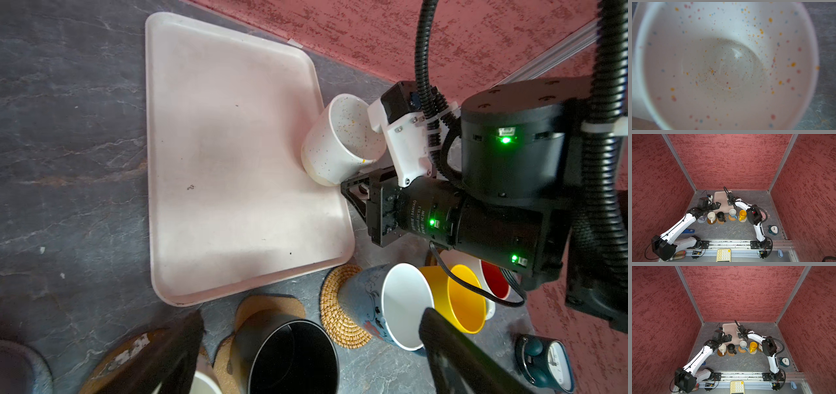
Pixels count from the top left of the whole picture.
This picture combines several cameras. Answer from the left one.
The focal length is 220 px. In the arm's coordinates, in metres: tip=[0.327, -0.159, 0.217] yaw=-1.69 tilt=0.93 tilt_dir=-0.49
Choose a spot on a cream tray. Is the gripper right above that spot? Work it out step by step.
Cream tray: at (220, 153)
Going straight down, the gripper lands at: (234, 302)
Offset right in the image ≈ -0.041 m
Offset up in the image ≈ 0.180 m
Image right, in the arm's axes = (cos(yaw), sin(yaw)) = (cos(-1.69), sin(-1.69)) = (-0.119, -0.993)
Image up, in the arm's axes = (-sin(yaw), cos(yaw)) = (0.993, -0.119)
Move = offset right · image right + offset up · image up = -0.041 · (-0.119, -0.993) + 0.180 · (0.993, -0.119) = (0.184, 0.019) m
New position = tip + move = (0.327, -0.159) + (0.184, 0.019) = (0.511, -0.140) m
Length of the move = √(0.184² + 0.019²) = 0.185 m
Lined up (within 0.02 m)? 0.185 ≥ 0.02, so no
